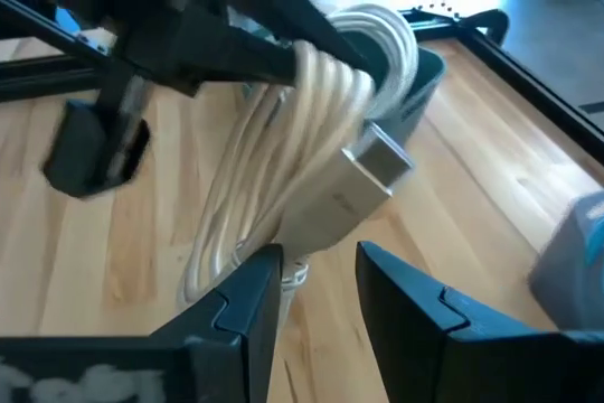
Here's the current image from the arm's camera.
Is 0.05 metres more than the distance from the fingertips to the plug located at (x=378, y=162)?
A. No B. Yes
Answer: B
